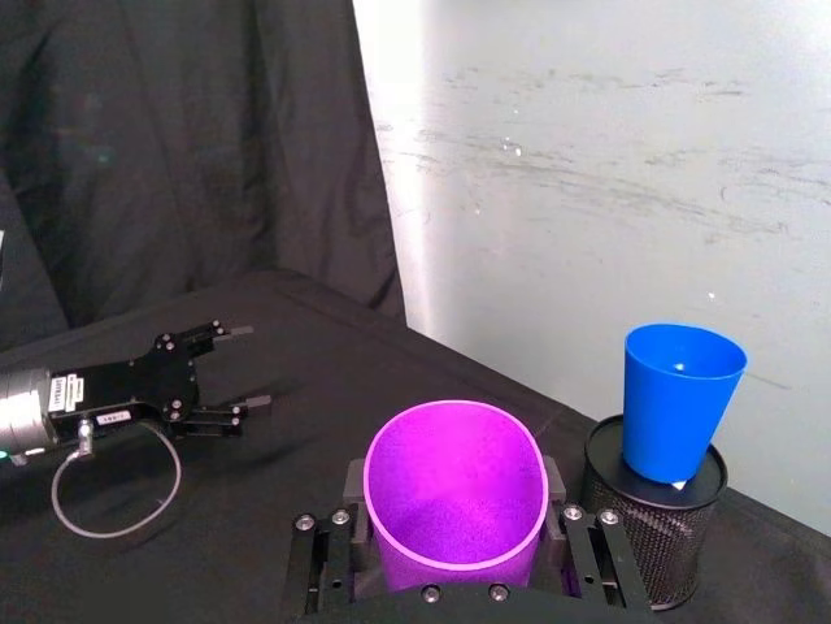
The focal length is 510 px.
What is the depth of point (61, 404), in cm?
35.9
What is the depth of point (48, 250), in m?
0.69
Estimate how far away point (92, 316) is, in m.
0.76
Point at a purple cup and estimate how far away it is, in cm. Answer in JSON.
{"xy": [455, 471], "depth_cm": 17.1}
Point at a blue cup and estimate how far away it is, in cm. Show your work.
Pixel: (699, 367)
Endpoints: (679, 481), (687, 326)
Apparent span = √((687 − 679)² + (481 − 326)²) = 155 px
Physical span ≈ 9.3 cm
Depth = focal length × physical span / apparent span = 510 × 9.3 / 155 = 30.6 cm
